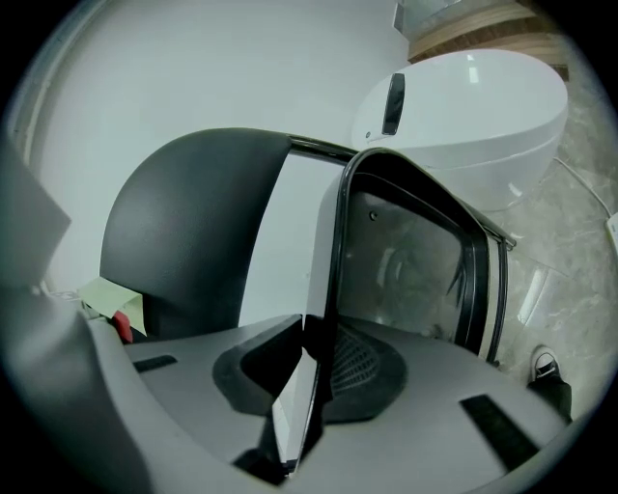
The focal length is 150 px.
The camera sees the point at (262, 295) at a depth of 71.6 cm.
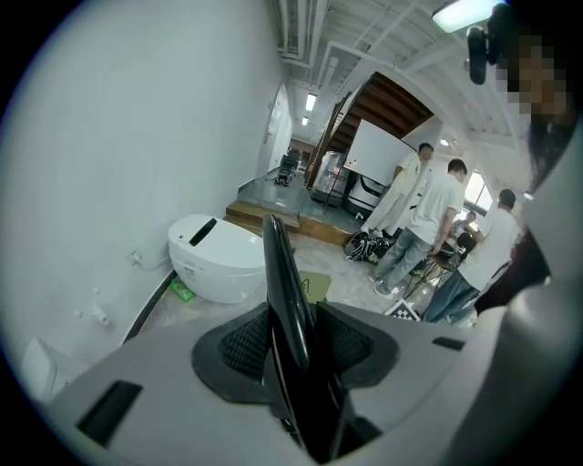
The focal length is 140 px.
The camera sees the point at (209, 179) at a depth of 114.1 cm.
